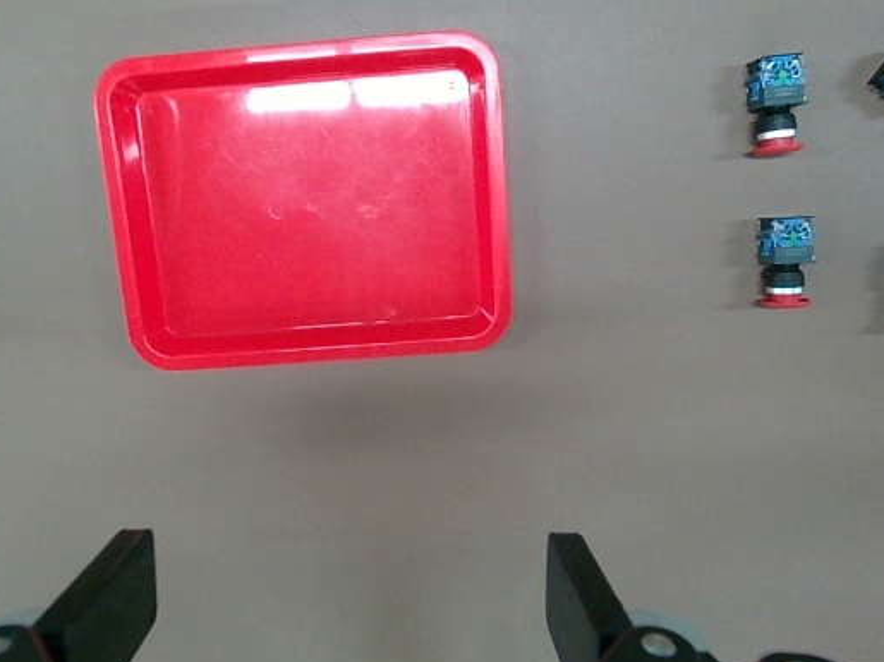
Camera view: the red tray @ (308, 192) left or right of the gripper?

Left.

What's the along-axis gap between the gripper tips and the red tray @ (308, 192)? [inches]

Around 16.6 inches forward.

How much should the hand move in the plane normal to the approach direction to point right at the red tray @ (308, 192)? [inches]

Go 2.6 inches left and 4.5 inches up.

